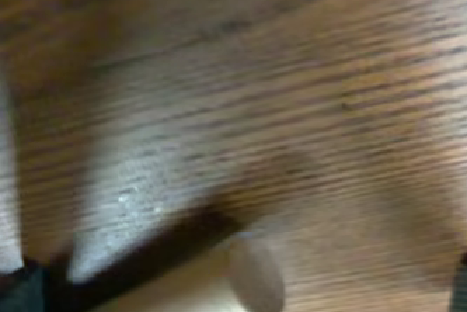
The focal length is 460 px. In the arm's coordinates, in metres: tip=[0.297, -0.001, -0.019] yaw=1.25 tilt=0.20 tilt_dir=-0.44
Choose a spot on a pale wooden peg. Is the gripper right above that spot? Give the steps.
Pale wooden peg: pixel (171, 307)
Where the gripper would land: (249, 287)
Offset right in the picture ≈ -0.012 m
Offset up in the picture ≈ 0.015 m, after correcting for the viewing angle (in raw pixels, the point is below the landing spot)
Picture right, in the arm's axes = (cos(yaw), sin(yaw)) = (cos(1.25), sin(1.25)) = (0.315, 0.949)
Picture up, in the arm's axes = (-sin(yaw), cos(yaw)) = (-0.949, 0.315)
Move = offset right × picture right + offset up × picture up = -0.012 × (0.315, 0.949) + 0.015 × (-0.949, 0.315) = (-0.018, -0.007) m
New position = tip + move = (0.297, -0.001) + (-0.018, -0.007) = (0.279, -0.008) m
Length of the move = √((-0.018)² + (-0.007)²) = 0.019 m
Lined up (within 0.02 m)? 0.019 < 0.02, so yes
